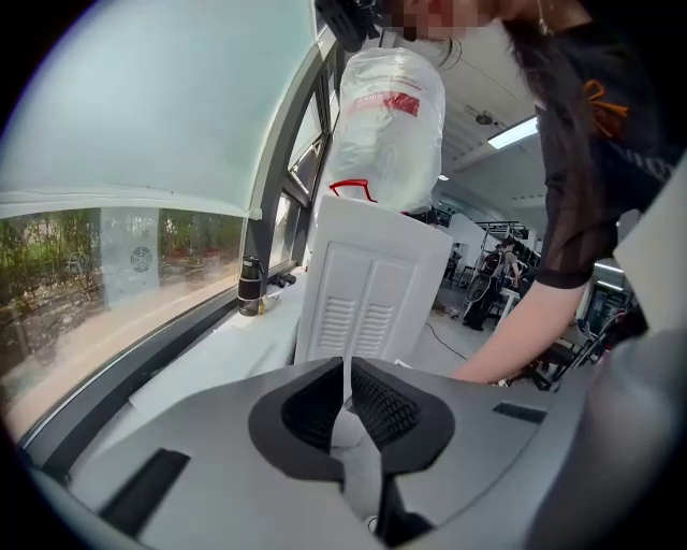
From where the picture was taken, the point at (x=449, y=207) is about 425.4 cm away.
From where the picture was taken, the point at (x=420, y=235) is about 28.1 cm away.
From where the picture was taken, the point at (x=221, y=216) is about 56.4 cm away.
